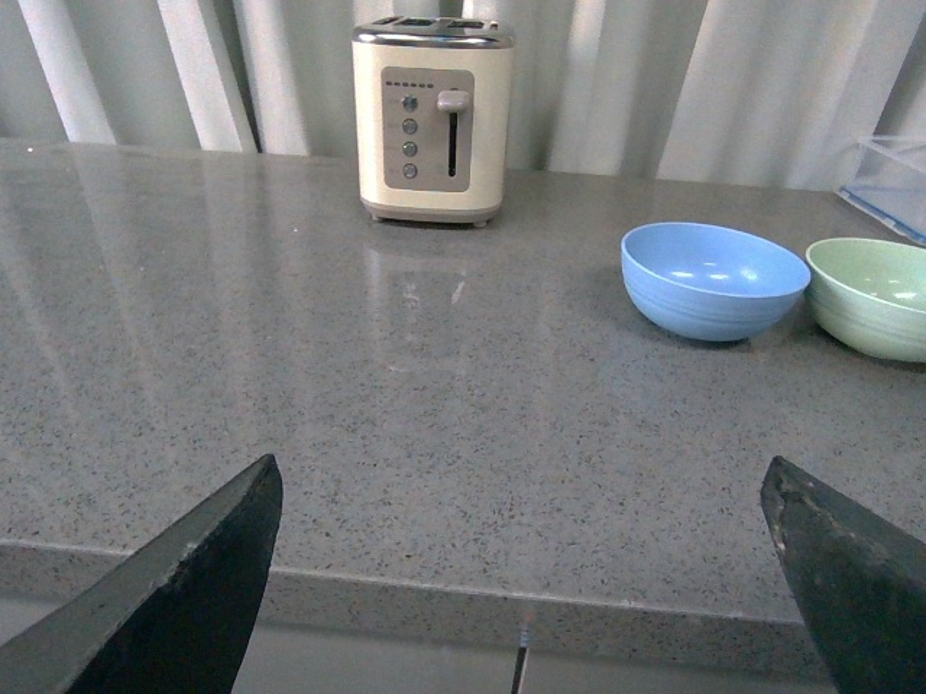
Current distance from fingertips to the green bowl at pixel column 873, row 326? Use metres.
Roughly 0.398 m.
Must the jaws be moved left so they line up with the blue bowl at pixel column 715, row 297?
nope
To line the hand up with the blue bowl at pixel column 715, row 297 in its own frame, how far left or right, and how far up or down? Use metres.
It's 0.156 m right and 0.085 m down.
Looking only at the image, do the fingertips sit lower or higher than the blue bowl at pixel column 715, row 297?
In the image, the fingertips appear lower than the blue bowl at pixel column 715, row 297.
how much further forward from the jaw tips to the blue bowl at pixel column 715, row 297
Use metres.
The blue bowl at pixel column 715, row 297: 0.265 m.
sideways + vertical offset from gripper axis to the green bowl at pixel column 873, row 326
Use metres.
It's 0.272 m right and 0.108 m down.
